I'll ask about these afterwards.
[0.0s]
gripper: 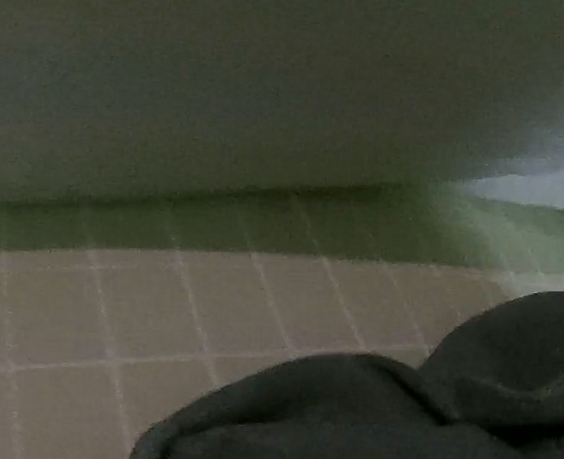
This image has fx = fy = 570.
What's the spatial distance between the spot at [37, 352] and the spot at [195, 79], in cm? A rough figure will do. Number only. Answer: 11
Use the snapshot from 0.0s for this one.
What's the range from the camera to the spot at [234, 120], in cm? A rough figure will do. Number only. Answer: 22
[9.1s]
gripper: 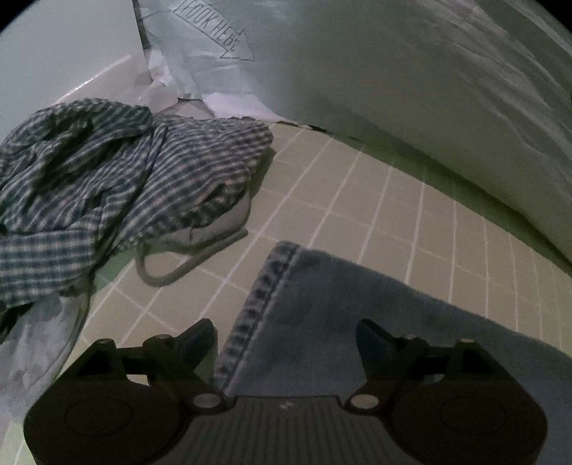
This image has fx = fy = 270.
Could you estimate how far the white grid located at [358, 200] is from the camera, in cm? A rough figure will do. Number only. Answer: 22
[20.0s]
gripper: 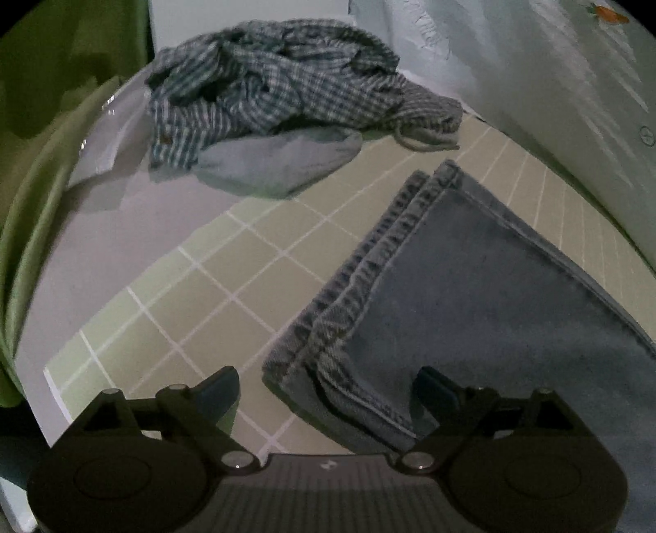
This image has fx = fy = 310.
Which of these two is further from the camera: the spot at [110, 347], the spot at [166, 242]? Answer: spot at [166, 242]
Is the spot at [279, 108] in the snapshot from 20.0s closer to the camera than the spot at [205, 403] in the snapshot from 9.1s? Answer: no
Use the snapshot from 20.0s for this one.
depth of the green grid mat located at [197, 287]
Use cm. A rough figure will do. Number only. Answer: 19
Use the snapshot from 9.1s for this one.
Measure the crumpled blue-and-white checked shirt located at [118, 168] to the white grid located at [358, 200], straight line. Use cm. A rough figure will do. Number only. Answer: 20
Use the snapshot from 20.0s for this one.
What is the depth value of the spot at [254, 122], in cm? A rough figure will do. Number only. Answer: 23
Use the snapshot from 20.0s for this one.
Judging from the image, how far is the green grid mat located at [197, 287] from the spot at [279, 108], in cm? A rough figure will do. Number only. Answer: 17
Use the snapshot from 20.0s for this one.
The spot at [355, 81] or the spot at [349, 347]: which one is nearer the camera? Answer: spot at [349, 347]
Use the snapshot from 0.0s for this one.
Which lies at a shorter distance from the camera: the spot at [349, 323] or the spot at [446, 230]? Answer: spot at [349, 323]
